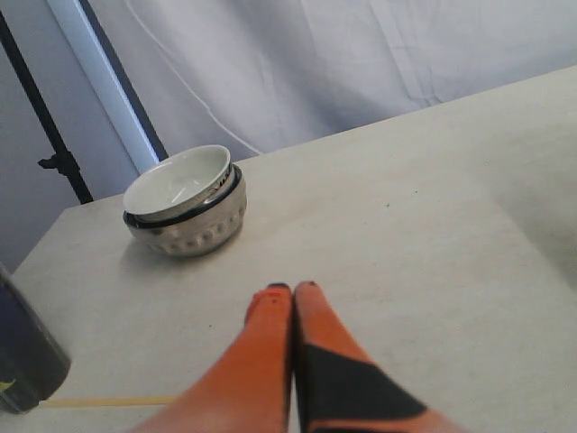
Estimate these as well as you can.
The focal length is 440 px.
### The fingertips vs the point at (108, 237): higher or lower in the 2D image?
Lower

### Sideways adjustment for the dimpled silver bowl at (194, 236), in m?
Left by 0.098 m

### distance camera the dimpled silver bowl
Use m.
Roughly 0.462 m

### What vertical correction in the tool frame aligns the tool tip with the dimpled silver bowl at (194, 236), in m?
Down by 0.130 m

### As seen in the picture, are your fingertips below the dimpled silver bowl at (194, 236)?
Yes

